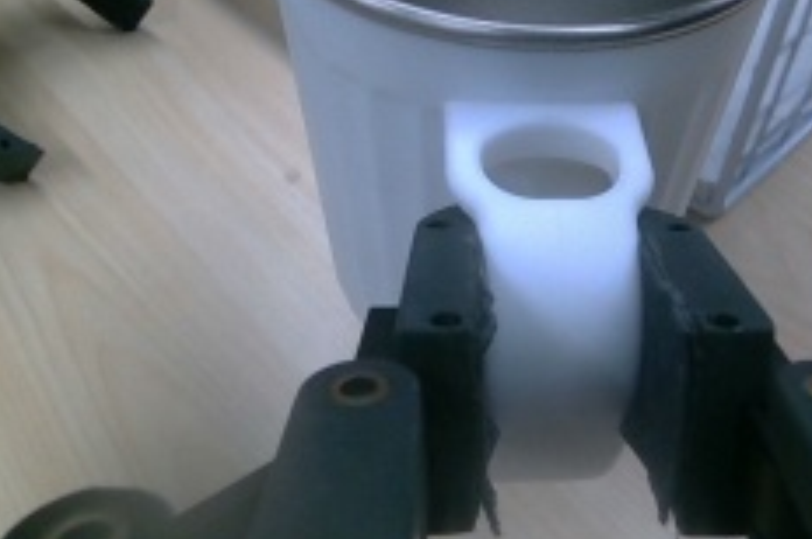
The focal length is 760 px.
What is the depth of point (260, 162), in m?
0.277
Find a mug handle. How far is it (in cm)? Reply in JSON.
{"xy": [572, 306], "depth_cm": 8.8}
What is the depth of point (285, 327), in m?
0.232
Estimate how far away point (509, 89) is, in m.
0.105
